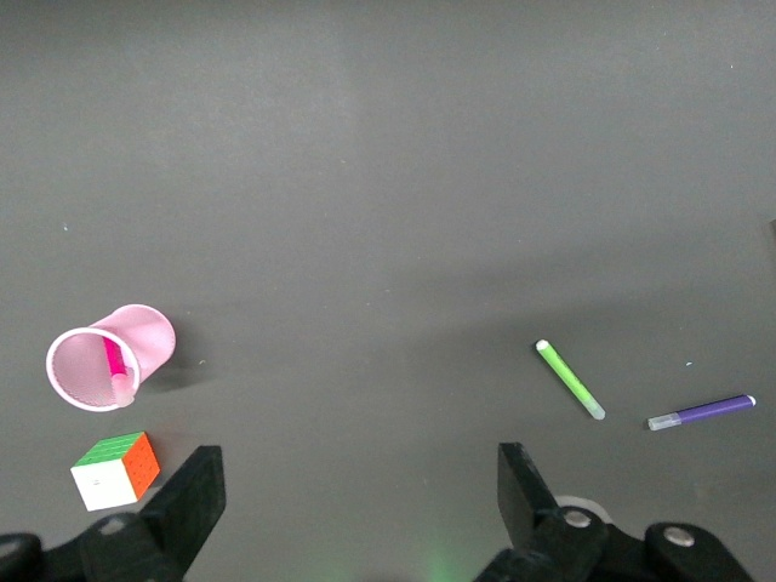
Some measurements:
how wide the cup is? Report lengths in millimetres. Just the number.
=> 86
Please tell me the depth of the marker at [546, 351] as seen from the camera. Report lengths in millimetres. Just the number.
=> 559
